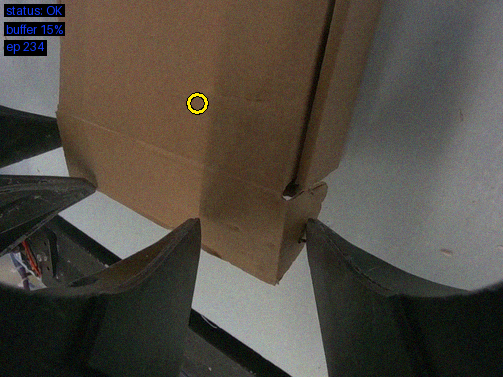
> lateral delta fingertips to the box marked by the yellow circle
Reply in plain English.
Estimate: 2.5 centimeters to the left.
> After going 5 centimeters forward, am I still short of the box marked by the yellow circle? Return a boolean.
false
